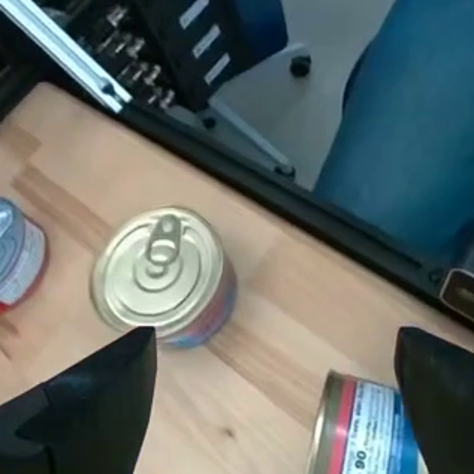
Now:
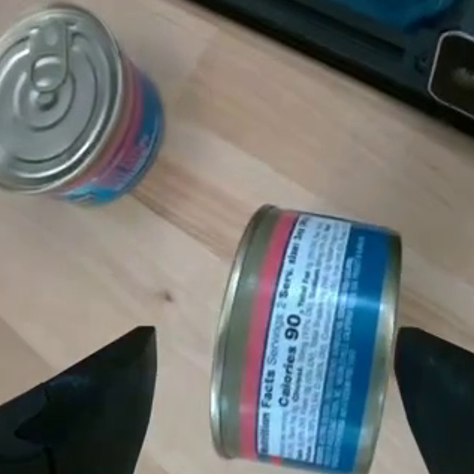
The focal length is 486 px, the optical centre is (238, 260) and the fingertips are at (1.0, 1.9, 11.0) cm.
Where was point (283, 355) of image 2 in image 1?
out of view
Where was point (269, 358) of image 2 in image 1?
out of view
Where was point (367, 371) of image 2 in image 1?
out of view
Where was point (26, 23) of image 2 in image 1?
[149, 214]
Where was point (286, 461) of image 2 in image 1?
out of view
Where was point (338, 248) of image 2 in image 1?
[388, 407]
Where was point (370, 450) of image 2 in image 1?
out of view
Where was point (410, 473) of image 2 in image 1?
out of view
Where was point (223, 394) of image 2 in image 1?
out of view
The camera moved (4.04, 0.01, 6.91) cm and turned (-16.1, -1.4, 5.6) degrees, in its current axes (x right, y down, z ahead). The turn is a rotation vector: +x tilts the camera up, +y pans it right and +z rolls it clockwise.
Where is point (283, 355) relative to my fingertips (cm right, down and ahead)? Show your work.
Match in image 1: out of view, so can't triangulate
Estimated depth ≈ 12.2 cm
Right of the camera = (x - centre x) · depth / focal length = (283 - 238) · 12.2 / 486 = 1.1 cm
Down from the camera = (y - centre y) · depth / focal length = (355 - 260) · 12.2 / 486 = 2.4 cm
From the fingertips = (right, down, depth) - fingertips = (1.1, 2.4, 12.2) - (1.0, 1.9, 11.0) = (0.1, 0.5, 1.2) cm
Between the fingers? maybe
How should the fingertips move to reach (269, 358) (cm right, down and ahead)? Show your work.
Match in image 1: out of view, so can't triangulate
Estimated depth ≈ 12.2 cm
Right of the camera = (x - centre x) · depth / focal length = (269 - 238) · 12.2 / 486 = 0.8 cm
Down from the camera = (y - centre y) · depth / focal length = (358 - 260) · 12.2 / 486 = 2.5 cm
From the fingertips = (right, down, depth) - fingertips = (0.8, 2.5, 12.2) - (1.0, 1.9, 11.0) = (-0.2, 0.6, 1.2) cm
Between the fingers? maybe
